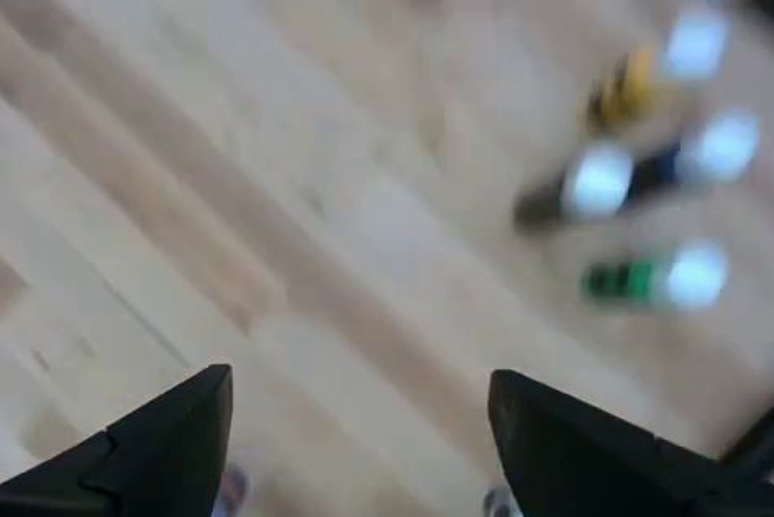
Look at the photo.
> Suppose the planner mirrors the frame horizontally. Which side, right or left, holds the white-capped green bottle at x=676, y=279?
left
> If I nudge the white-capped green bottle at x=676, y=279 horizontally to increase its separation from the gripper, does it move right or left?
right
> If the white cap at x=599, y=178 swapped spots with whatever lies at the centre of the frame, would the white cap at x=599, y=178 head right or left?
left
